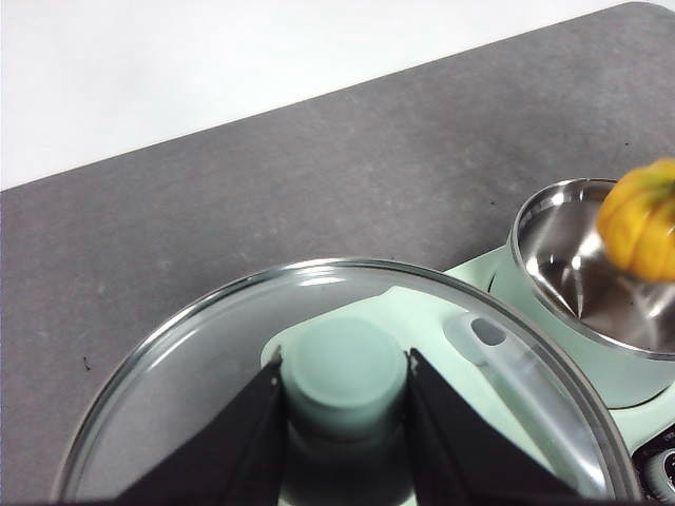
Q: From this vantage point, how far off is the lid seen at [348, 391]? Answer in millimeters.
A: 103 millimeters
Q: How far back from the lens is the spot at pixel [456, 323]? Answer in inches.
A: 7.0 inches
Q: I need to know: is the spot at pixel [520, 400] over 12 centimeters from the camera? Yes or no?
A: yes
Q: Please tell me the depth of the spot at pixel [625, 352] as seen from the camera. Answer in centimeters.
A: 29.6 centimeters
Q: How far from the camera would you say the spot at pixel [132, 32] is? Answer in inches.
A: 20.3 inches
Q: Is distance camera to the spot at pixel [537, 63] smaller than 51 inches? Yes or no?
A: yes
